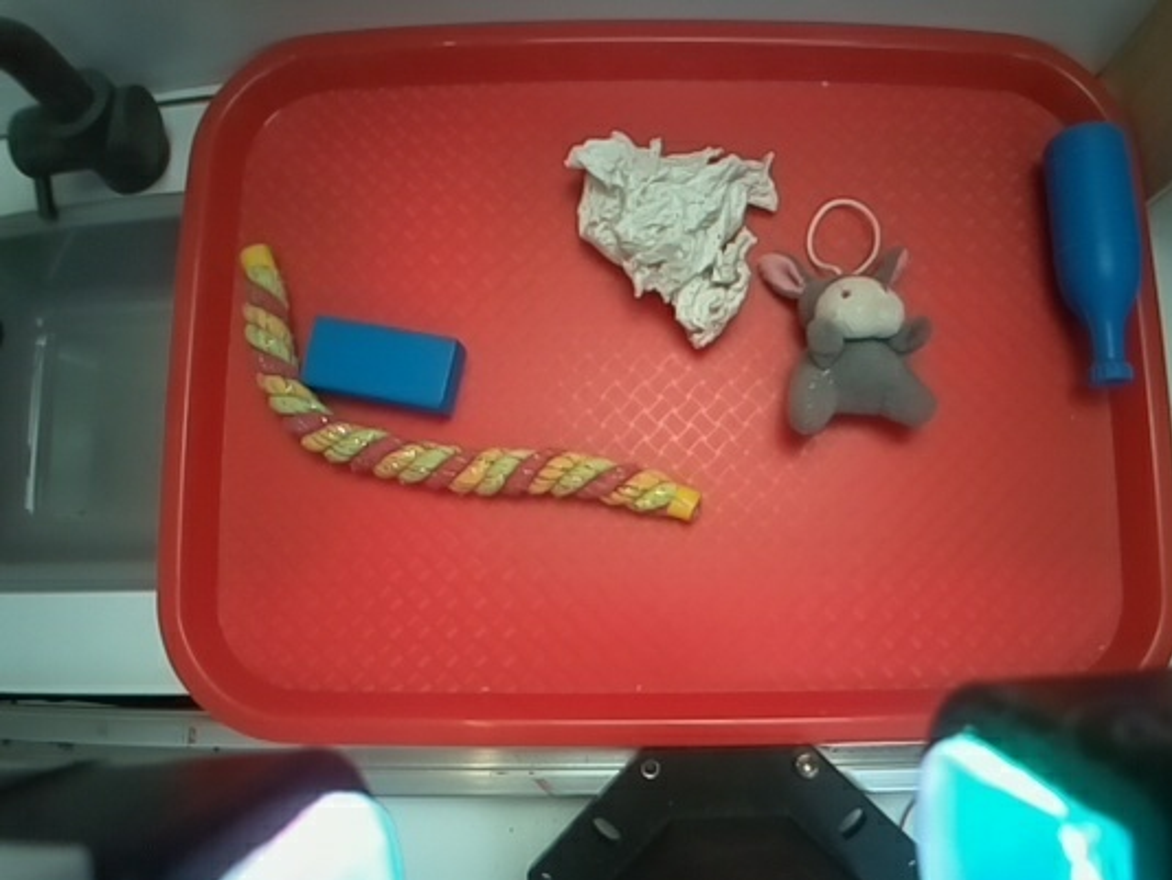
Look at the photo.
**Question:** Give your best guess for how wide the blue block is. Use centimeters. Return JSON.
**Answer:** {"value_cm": 3.0}

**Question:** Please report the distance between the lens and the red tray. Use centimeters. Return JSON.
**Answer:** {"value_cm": 28.4}

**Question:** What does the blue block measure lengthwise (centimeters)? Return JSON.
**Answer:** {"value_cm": 6.4}

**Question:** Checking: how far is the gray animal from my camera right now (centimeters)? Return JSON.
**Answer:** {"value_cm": 26.7}

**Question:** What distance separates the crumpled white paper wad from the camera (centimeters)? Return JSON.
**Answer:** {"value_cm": 27.2}

